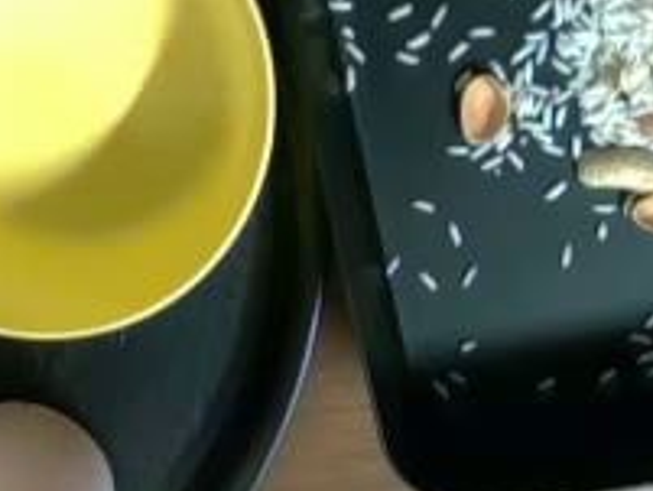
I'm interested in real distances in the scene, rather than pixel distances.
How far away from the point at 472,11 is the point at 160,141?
9.0 centimetres

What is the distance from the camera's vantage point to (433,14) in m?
0.29

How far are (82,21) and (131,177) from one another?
45 millimetres

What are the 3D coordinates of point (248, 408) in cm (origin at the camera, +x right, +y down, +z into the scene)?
(-2.4, 4.8, 30.9)

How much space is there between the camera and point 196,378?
315 mm

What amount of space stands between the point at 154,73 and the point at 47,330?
7.6 centimetres

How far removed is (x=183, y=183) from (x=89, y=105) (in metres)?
0.03

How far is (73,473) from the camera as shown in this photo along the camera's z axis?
11.82 inches

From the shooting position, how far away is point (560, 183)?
0.30 m

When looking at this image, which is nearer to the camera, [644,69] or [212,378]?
[644,69]

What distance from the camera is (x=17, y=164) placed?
0.29 meters

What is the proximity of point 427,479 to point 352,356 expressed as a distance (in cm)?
4.4

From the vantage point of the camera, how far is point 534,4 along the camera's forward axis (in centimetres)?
28.6

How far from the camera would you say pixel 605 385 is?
0.32 meters

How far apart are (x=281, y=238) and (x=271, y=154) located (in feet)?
0.08

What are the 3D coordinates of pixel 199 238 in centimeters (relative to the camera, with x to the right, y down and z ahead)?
(-3.5, -0.2, 28.1)

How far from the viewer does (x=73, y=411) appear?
0.32 meters

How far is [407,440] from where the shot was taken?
0.995 feet

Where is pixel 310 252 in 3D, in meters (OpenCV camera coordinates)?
(-0.006, 0.002, 0.290)

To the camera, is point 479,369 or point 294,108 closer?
point 294,108

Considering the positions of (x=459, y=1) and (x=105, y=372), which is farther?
(x=105, y=372)
